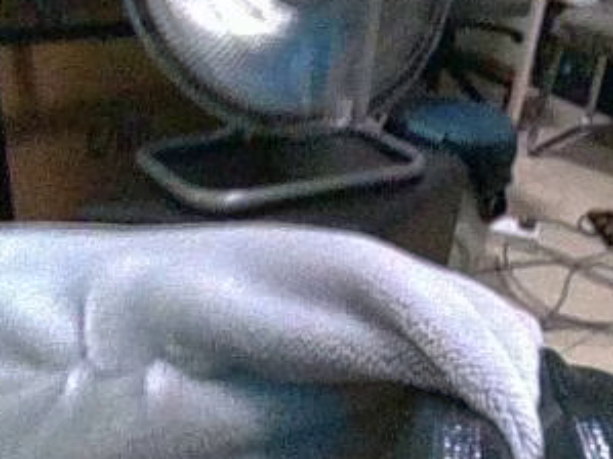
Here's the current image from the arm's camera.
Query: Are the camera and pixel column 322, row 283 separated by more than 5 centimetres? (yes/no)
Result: Yes
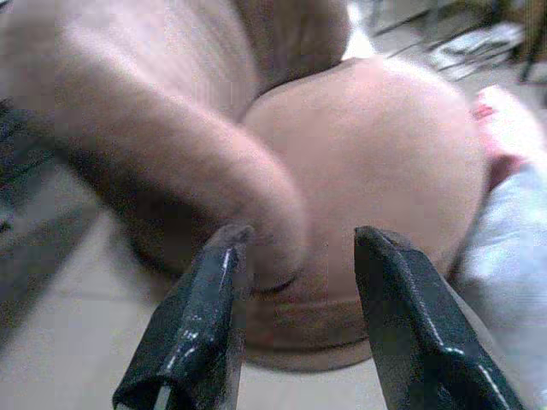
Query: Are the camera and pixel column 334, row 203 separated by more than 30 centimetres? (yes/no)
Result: Yes
